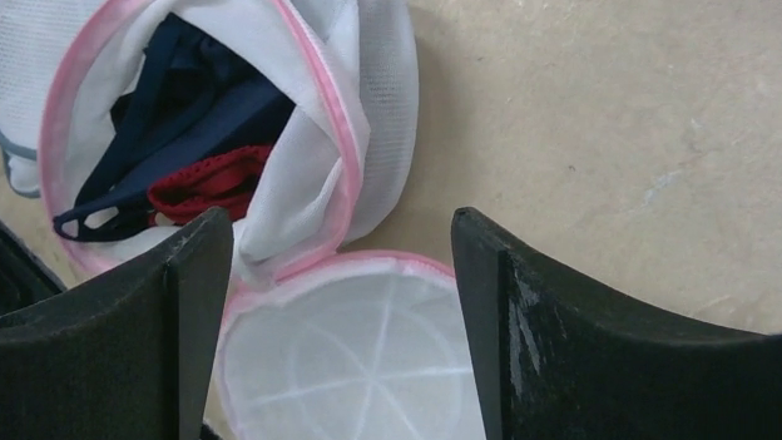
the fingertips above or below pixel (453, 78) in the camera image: below
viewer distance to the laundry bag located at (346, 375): 279 mm
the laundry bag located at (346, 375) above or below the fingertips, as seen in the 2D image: below
